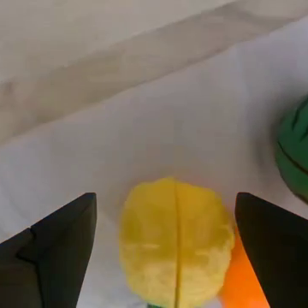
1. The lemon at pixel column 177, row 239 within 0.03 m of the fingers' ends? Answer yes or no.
Yes
